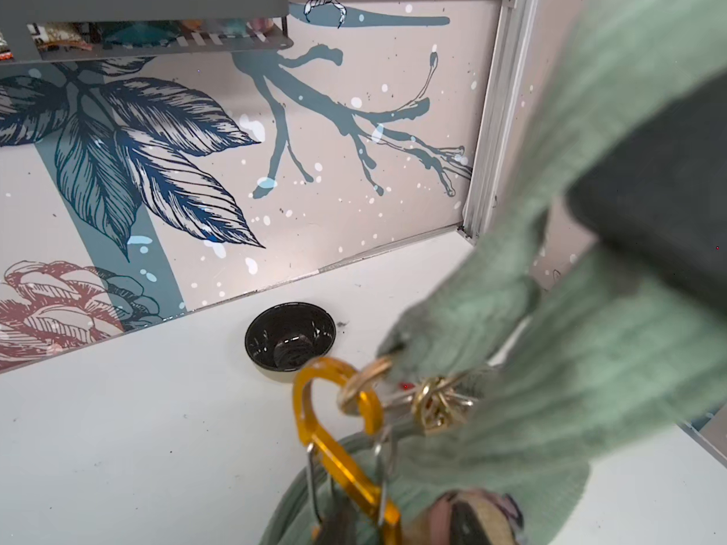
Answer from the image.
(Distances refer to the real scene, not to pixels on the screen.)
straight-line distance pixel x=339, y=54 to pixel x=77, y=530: 24.0 inches
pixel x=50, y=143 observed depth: 19.8 inches
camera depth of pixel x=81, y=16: 12.4 inches
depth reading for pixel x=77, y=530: 15.8 inches
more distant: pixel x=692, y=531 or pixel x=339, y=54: Pixel x=339, y=54
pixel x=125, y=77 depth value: 19.7 inches
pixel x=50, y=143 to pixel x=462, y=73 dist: 23.3 inches
